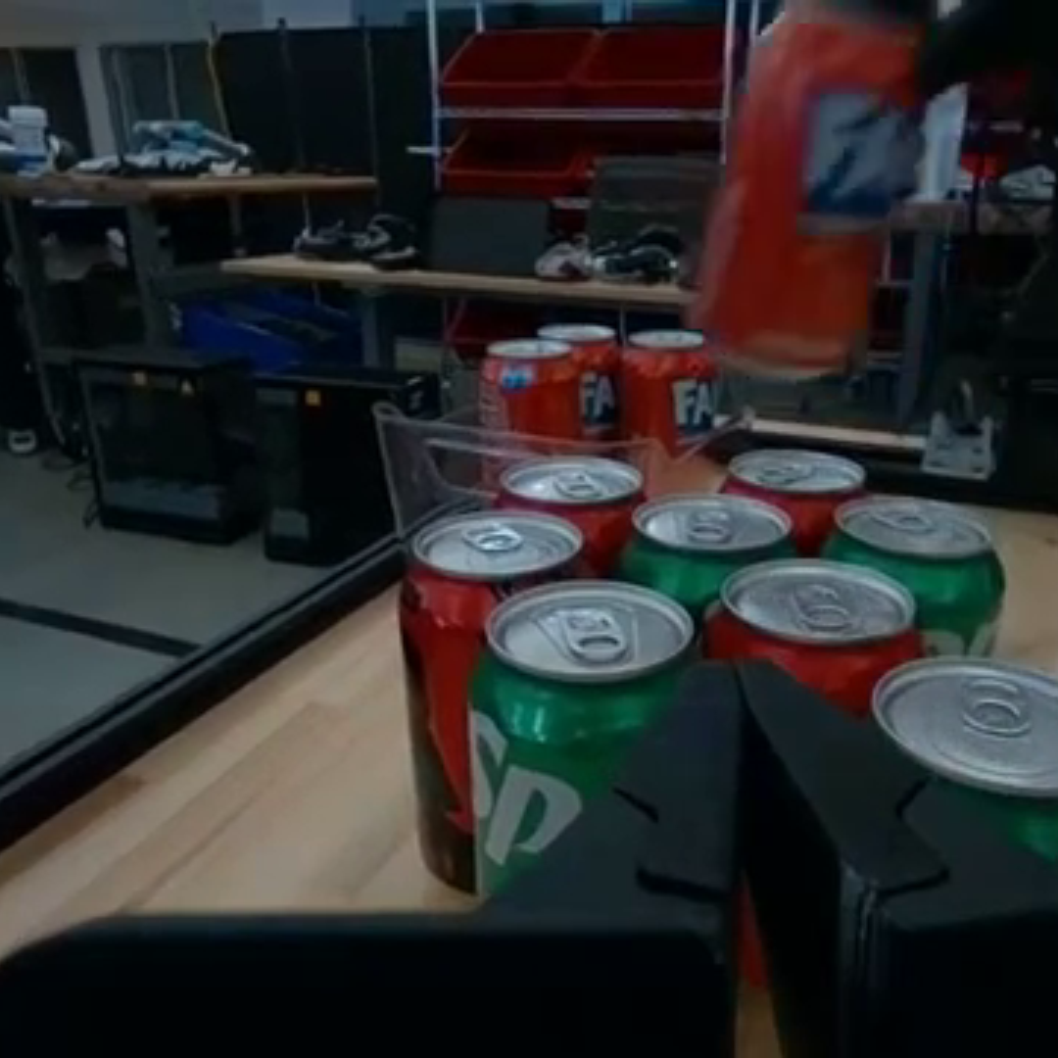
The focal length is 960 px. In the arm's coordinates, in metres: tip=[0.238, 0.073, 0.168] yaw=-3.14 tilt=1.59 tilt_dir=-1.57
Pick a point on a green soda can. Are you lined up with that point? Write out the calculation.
Green soda can: pixel (1006, 733)
Going straight down, the gripper lands: below the image
Offset right in the image: about 0.073 m
Offset up in the image: about 0.091 m
Image right, in the arm's axes = (cos(yaw), sin(yaw)) = (cos(-3.14), sin(-3.14)) = (-1.000, -0.002)
Image up, in the arm's axes = (-sin(yaw), cos(yaw)) = (0.002, -1.000)
Move = offset right * image right + offset up * image up = 0.073 * (-1.000, -0.002) + 0.091 * (0.002, -1.000) = (-0.073, -0.091) m
New position = tip + move = (0.238, 0.073) + (-0.073, -0.091) = (0.165, -0.018) m
Length of the move = sqrt((-0.073)^2 + (-0.091)^2) = 0.117 m
Lined up (within 0.02 m)? 0.117 >= 0.02, so no
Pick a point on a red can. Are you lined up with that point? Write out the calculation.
Red can: pixel (803, 483)
Going straight down, the gripper lands: below the image
Offset right in the image: about 0.054 m
Offset up in the image: about 0.264 m
Image right, in the arm's axes = (cos(yaw), sin(yaw)) = (cos(-3.14), sin(-3.14)) = (-1.000, -0.002)
Image up, in the arm's axes = (-sin(yaw), cos(yaw)) = (0.002, -1.000)
Move = offset right * image right + offset up * image up = 0.054 * (-1.000, -0.002) + 0.264 * (0.002, -1.000) = (-0.053, -0.264) m
New position = tip + move = (0.238, 0.073) + (-0.053, -0.264) = (0.185, -0.191) m
Length of the move = sqrt((-0.053)^2 + (-0.264)^2) = 0.269 m
Lined up (within 0.02 m)? 0.269 >= 0.02, so no
